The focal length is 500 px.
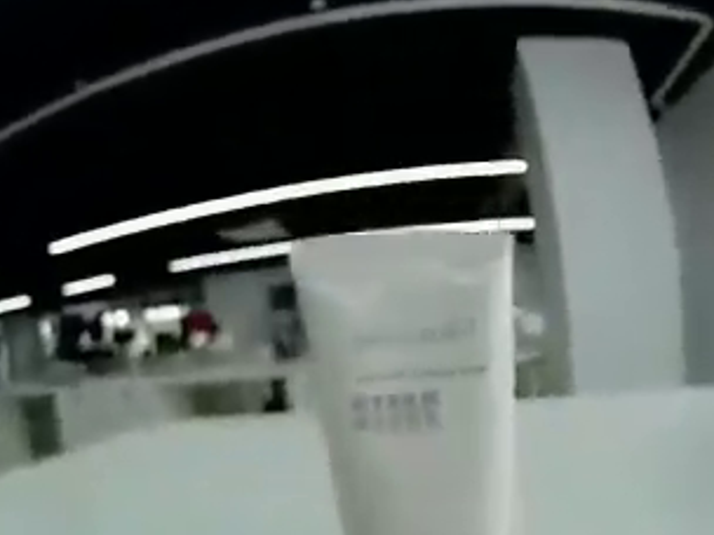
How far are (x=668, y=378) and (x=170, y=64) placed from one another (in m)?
3.265

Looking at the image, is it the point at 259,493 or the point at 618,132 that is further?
the point at 618,132

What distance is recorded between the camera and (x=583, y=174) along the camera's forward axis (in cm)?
248.7

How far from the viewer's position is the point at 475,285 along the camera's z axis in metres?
0.124

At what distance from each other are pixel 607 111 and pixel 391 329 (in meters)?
2.908

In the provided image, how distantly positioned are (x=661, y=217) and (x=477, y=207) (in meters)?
2.331

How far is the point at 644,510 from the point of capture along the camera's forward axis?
1.057 ft

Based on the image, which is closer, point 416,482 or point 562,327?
point 416,482

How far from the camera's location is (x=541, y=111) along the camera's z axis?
8.458 feet

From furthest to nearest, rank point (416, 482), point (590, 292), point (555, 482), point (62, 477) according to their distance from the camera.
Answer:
point (590, 292), point (62, 477), point (555, 482), point (416, 482)

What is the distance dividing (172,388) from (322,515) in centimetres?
257.3

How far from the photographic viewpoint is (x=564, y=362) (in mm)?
2471

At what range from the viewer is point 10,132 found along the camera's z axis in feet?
9.316

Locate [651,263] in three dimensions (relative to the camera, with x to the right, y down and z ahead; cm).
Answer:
(156.5, -10.0, 234.5)

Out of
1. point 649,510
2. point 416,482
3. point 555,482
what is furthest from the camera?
point 555,482

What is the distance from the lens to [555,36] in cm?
264.0

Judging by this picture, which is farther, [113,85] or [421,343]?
[113,85]

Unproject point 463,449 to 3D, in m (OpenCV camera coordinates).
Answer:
(0.027, 0.045, 0.117)

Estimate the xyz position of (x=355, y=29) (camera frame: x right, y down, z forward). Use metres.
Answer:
(0.013, -1.421, 2.711)

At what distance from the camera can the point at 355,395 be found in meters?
0.122

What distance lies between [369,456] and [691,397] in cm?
90.1

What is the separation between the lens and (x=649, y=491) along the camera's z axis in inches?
14.18

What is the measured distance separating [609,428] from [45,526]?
720 mm
